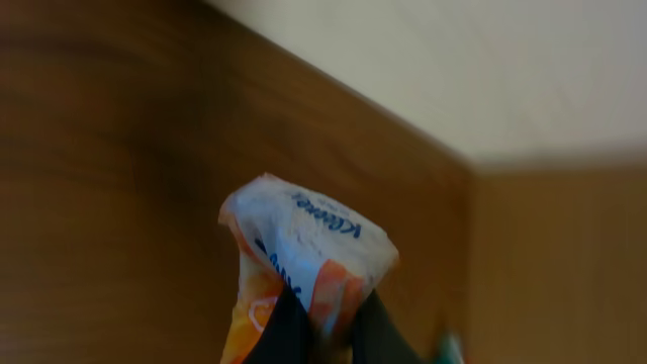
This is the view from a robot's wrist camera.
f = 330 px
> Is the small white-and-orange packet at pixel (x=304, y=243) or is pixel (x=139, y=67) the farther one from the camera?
pixel (x=139, y=67)
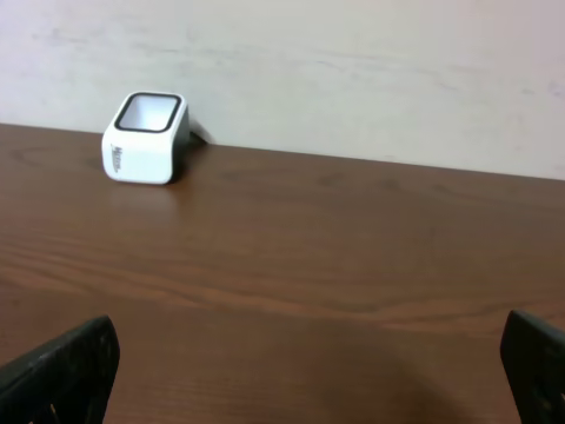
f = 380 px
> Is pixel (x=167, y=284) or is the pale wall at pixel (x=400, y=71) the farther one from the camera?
pale wall at pixel (x=400, y=71)
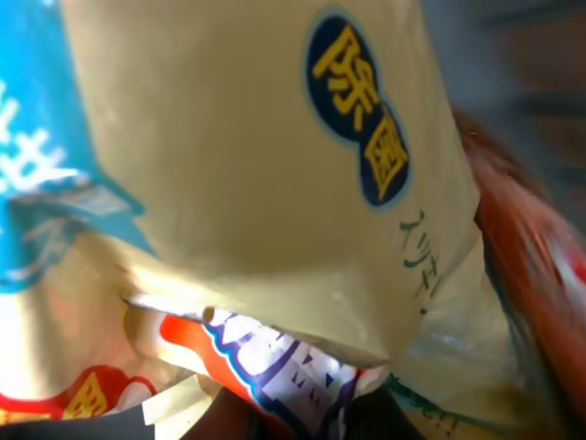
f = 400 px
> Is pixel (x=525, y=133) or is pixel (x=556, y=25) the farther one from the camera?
pixel (x=525, y=133)
